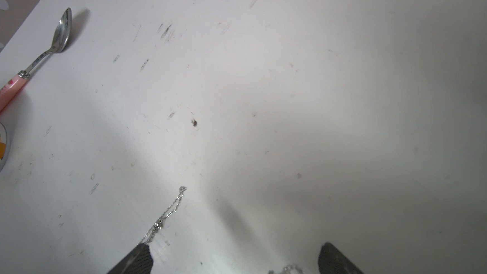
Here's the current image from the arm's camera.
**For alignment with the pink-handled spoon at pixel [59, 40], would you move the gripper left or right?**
The pink-handled spoon at pixel [59, 40]? left.

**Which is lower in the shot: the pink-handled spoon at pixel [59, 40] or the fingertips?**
The fingertips are lower in the shot.

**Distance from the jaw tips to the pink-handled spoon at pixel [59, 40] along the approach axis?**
It's 7 inches.

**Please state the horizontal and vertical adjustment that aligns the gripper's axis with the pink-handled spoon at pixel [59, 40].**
Go 8 inches to the left and 4 inches up.

